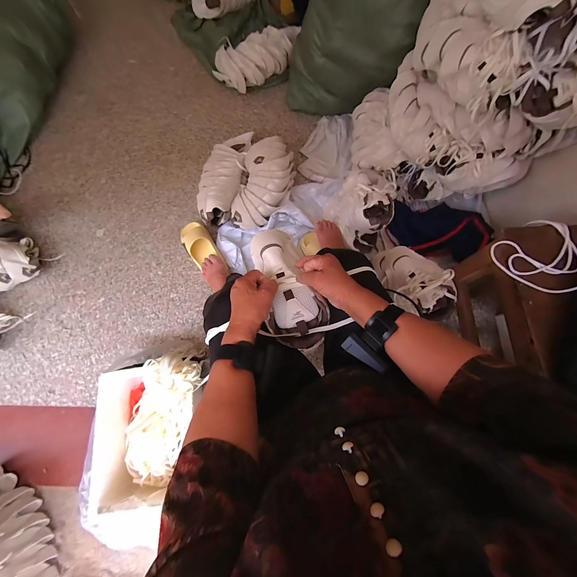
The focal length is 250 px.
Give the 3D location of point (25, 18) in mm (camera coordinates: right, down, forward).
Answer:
(-1124, -1155, 1085)

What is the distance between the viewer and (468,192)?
2.672 ft

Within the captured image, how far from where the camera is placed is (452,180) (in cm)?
78.7

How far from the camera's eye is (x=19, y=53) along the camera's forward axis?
1.028m

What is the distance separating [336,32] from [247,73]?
486 millimetres

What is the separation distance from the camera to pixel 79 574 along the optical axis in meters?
0.717

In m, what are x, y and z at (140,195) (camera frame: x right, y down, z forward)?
(-0.609, -0.382, 1.043)

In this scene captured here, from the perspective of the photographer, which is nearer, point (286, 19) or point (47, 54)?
point (47, 54)

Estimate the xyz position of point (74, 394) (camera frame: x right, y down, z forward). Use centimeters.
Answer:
(-69.8, 34.5, 82.8)

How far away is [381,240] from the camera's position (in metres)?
0.930

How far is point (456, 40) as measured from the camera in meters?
0.547

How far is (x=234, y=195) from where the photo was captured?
93.4cm

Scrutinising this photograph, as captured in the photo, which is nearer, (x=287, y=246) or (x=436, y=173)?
(x=287, y=246)

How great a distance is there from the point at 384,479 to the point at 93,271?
3.660 feet

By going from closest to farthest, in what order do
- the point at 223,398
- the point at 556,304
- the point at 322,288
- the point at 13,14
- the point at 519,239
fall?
the point at 223,398 → the point at 322,288 → the point at 556,304 → the point at 519,239 → the point at 13,14

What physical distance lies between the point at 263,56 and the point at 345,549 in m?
1.469

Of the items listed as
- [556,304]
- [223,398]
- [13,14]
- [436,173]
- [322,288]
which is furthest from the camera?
[13,14]

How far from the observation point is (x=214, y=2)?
131.4 centimetres

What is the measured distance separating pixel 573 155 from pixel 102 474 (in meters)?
1.475

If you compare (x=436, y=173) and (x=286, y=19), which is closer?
(x=436, y=173)

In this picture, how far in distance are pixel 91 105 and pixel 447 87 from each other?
1.543 metres

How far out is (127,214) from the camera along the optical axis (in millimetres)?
1018

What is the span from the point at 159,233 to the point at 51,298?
0.442 m
